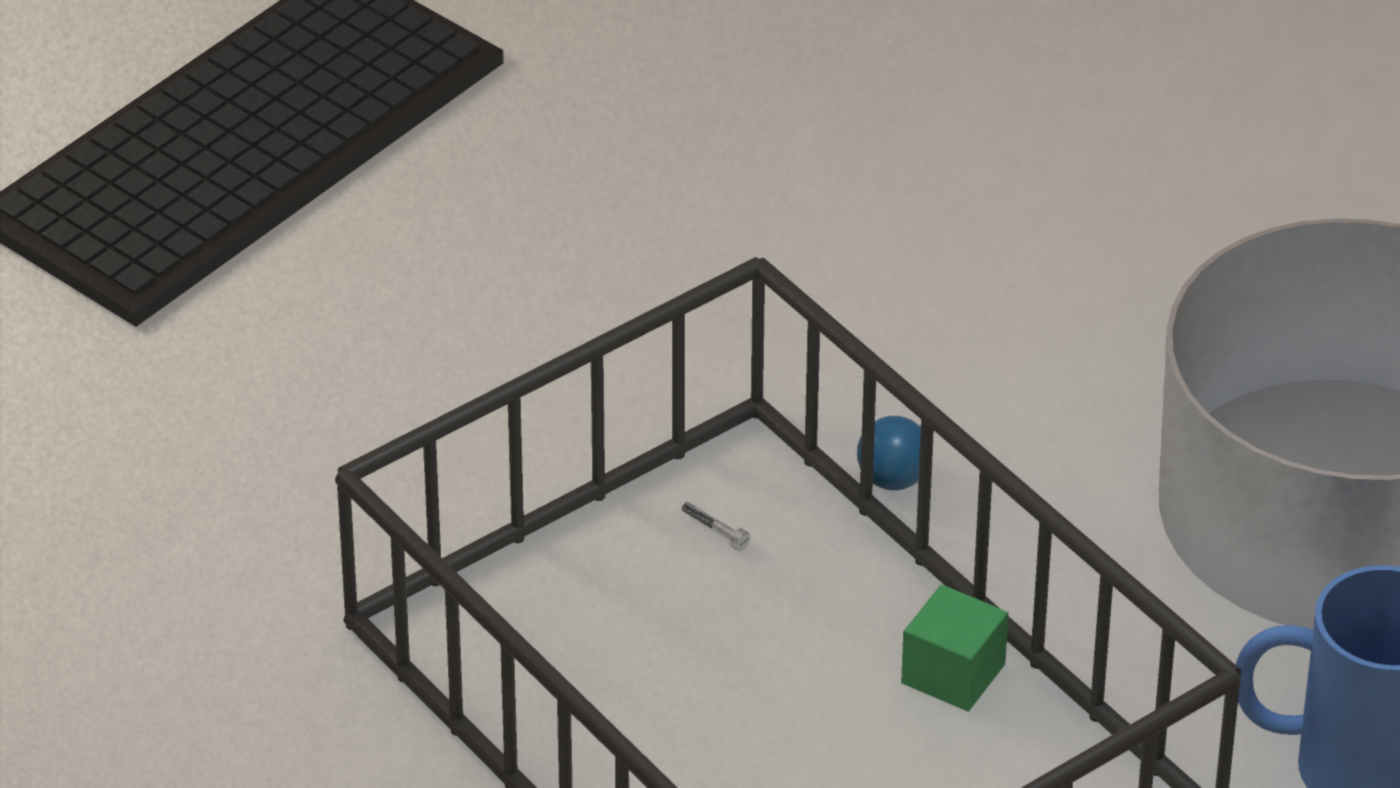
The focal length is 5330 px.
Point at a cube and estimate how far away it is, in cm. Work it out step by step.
Location: (954, 647)
Endpoints: (933, 696), (974, 599)
Size in pixels = sqrt((974 - 933)^2 + (696 - 599)^2) = 105 px
True size ≈ 5.4 cm
Distance = focal length * true size / size in pixels = 5330 * 5.4 / 105 = 274.1 cm
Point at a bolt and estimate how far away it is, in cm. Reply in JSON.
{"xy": [721, 528], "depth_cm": 280.3}
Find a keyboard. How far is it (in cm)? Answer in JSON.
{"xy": [235, 145], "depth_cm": 301.5}
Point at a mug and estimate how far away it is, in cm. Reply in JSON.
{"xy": [1341, 683], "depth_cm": 261.1}
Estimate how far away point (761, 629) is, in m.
2.760
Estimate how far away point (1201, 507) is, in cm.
275.3
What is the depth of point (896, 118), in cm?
306.1
